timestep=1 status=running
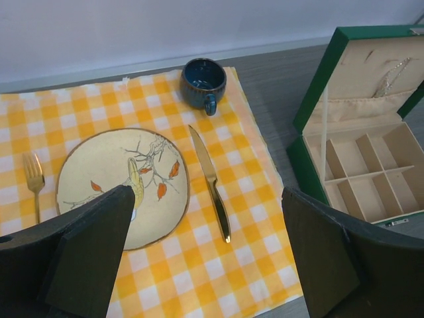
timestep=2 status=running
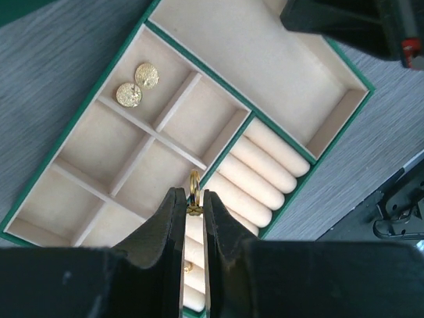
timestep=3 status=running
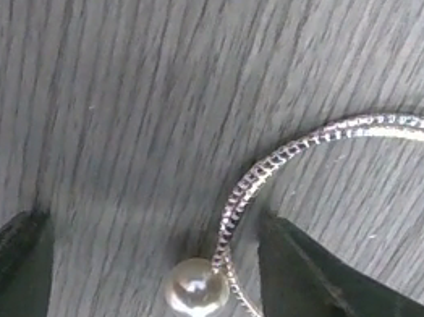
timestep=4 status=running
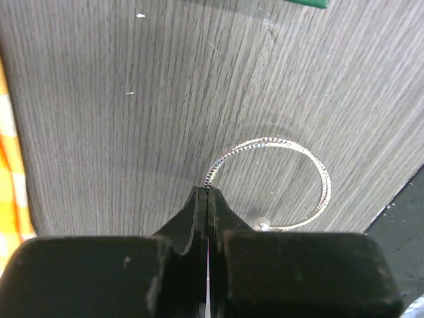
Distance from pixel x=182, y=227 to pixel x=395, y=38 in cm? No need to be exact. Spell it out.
Twelve centimetres
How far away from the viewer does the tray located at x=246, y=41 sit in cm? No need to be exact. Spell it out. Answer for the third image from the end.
Twenty centimetres
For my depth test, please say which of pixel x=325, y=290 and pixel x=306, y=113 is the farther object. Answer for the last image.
Pixel x=306, y=113
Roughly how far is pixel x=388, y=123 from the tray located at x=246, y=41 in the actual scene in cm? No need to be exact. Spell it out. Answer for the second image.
Eighteen centimetres
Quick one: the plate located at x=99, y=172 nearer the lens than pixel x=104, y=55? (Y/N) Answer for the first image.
Y
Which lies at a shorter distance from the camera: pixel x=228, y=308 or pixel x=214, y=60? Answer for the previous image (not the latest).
Pixel x=214, y=60
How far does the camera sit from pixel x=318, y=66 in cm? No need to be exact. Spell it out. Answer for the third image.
Thirteen centimetres
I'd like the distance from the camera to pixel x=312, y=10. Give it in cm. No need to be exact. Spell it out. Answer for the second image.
Seventeen centimetres
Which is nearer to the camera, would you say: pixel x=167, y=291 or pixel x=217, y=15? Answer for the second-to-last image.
Pixel x=217, y=15
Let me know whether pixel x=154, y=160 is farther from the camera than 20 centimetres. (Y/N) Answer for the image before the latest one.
N
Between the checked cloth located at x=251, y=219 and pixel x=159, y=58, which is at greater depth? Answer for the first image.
Pixel x=159, y=58
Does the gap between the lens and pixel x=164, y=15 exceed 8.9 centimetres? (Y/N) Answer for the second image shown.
Y
